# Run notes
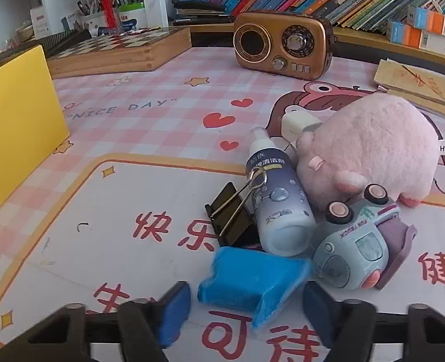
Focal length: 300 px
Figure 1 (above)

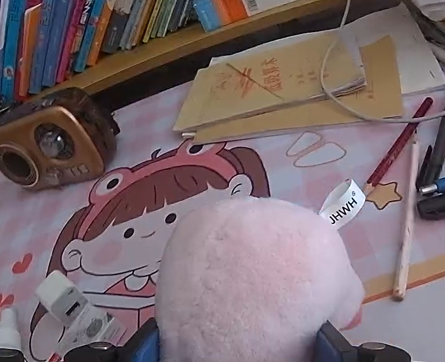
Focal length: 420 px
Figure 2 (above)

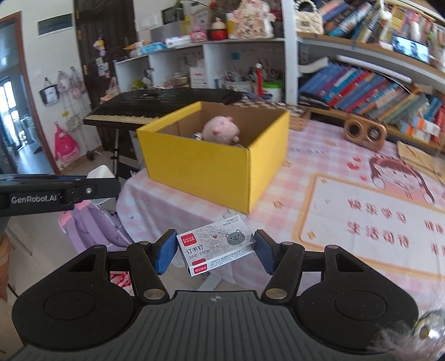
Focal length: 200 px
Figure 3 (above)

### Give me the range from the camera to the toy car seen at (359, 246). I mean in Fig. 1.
5.4 inches

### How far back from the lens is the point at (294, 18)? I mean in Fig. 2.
19.4 inches

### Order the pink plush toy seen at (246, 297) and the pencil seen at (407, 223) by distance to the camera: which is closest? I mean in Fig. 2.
the pink plush toy

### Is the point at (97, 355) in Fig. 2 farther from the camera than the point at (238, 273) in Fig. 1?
no

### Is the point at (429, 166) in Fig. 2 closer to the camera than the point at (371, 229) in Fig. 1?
no

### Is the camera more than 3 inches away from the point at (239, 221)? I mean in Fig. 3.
yes

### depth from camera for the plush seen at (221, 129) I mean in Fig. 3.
16.6 inches

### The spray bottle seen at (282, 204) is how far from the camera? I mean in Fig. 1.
6.5 inches

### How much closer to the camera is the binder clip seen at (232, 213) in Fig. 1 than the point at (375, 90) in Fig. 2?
6.2 inches

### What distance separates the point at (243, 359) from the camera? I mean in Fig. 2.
4.4 inches

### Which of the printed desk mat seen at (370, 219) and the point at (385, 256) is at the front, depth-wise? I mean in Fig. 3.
the point at (385, 256)

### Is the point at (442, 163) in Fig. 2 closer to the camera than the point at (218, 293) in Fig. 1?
no

